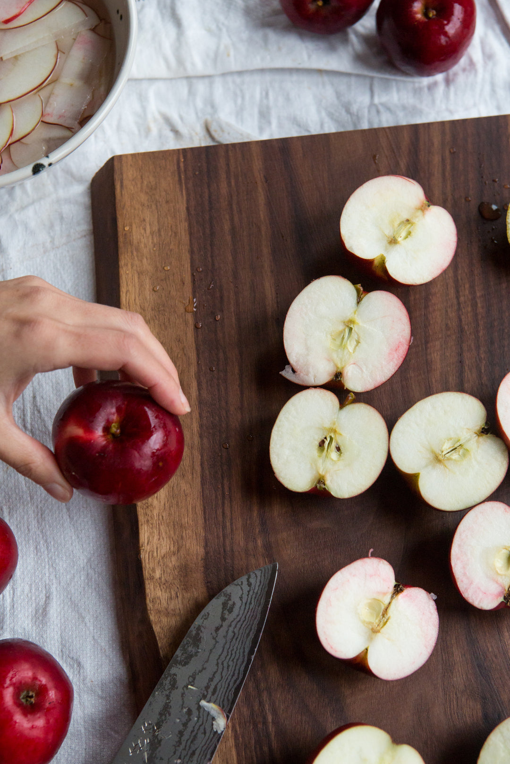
Estimate the whole red apple at pixel x=116, y=442's real width, not how big it looks in the image. Tell me briefly. -> The whole red apple at pixel x=116, y=442 is roughly 7.0cm across.
The whole red apple at pixel x=116, y=442 — depth? Answer in a sentence. -> The photo places the whole red apple at pixel x=116, y=442 at a depth of 50.1cm.
